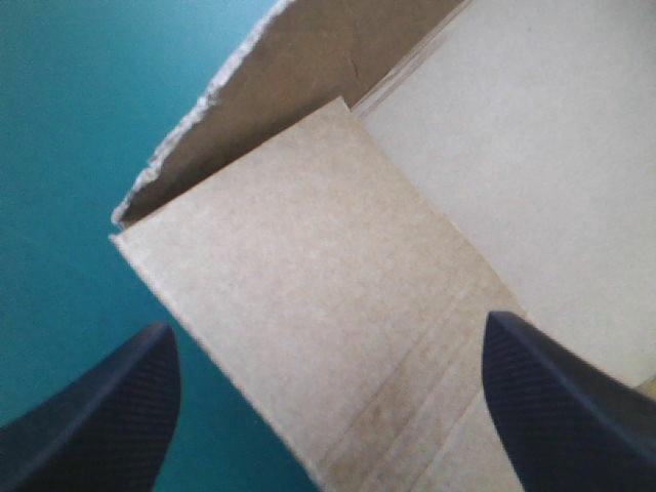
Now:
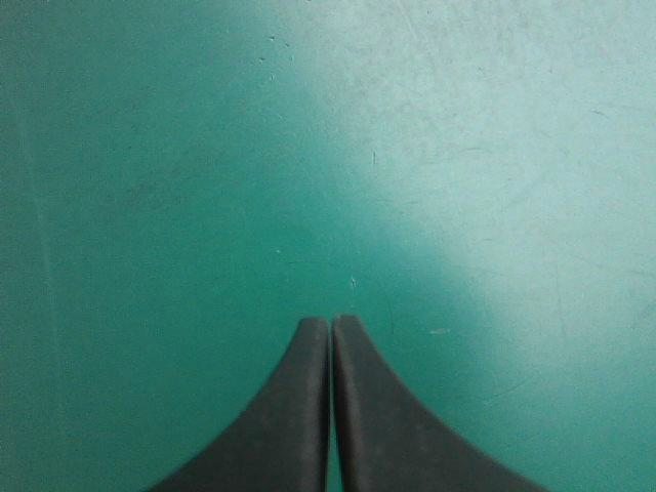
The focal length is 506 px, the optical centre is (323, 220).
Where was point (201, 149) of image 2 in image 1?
out of view
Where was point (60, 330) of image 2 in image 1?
out of view
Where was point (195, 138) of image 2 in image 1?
out of view
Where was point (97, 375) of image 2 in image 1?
out of view
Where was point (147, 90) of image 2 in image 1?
out of view
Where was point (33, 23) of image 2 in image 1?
out of view
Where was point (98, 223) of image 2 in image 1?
out of view
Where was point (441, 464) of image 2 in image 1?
on the gripper
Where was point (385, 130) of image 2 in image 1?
out of view
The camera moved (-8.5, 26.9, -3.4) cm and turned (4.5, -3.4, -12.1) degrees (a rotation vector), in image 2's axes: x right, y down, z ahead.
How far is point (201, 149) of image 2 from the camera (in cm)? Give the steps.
In image 1: out of view, so can't triangulate
Depth by eye ~ 29.6 cm
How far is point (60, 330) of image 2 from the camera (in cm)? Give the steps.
In image 1: out of view, so can't triangulate
Depth by eye ~ 31.0 cm
